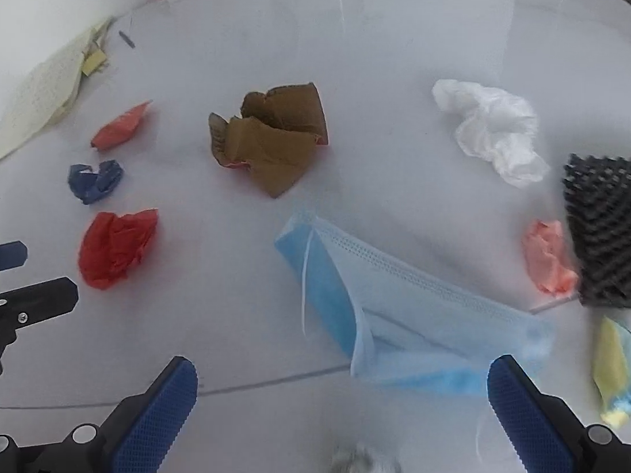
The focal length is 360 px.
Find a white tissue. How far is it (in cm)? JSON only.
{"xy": [492, 129], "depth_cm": 21.1}
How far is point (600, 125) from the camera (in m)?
0.231
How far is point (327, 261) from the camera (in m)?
0.156
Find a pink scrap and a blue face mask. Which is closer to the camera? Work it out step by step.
Pink scrap: at (549, 255), depth ~ 17.1 cm
Blue face mask: at (400, 319), depth ~ 19.7 cm
Comparison: 17.1 < 19.7
Closer: pink scrap
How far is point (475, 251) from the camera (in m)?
0.206
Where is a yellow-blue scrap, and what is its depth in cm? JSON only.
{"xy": [622, 371], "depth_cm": 14.0}
